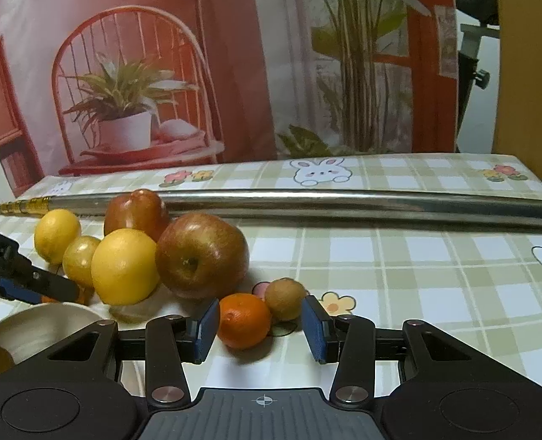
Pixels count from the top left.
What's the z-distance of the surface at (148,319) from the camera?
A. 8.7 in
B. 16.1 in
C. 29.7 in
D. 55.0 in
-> A. 8.7 in
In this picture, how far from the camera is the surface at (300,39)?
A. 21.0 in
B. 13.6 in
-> A. 21.0 in
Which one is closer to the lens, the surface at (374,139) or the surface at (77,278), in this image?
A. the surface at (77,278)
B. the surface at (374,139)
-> A. the surface at (77,278)
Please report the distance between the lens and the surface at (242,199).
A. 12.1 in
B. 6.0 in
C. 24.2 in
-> A. 12.1 in
